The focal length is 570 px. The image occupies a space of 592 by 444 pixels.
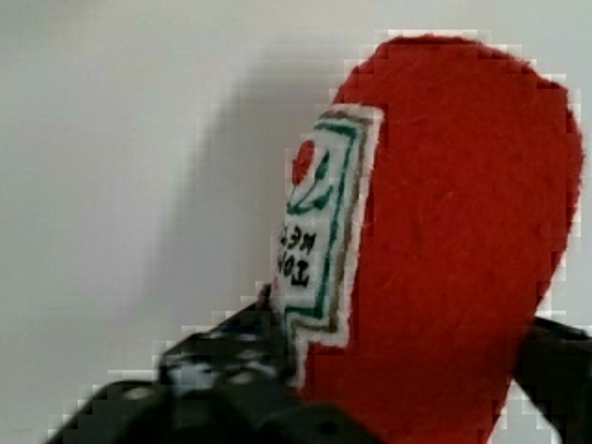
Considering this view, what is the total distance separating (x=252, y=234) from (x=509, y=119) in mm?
98

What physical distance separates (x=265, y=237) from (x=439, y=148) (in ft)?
0.280

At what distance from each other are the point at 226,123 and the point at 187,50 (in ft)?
0.103

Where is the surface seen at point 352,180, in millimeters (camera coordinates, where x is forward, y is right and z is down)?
(135, 13, -10)

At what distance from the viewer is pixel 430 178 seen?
13.3 centimetres

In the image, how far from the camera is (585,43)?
0.201 m

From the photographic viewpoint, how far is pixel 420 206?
13.4 centimetres

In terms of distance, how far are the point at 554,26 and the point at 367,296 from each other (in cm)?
12.9

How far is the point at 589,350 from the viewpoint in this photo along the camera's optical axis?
0.423 ft

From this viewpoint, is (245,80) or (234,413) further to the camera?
(245,80)

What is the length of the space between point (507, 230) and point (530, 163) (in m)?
0.016

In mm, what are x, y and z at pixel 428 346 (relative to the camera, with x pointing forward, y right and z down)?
(143, 33, 31)

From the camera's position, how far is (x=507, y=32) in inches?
7.95

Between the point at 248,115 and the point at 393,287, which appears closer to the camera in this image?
the point at 393,287

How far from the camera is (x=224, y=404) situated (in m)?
0.102

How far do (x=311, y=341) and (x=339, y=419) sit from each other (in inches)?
2.09

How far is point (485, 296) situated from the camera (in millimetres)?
142

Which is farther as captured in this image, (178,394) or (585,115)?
(585,115)

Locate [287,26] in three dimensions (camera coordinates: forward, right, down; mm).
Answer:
(206, -3, -71)

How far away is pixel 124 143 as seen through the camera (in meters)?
0.211

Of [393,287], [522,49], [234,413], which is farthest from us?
[522,49]

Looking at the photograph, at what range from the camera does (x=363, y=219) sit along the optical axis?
0.134 m

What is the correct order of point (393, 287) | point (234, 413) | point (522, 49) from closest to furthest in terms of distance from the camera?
point (234, 413), point (393, 287), point (522, 49)
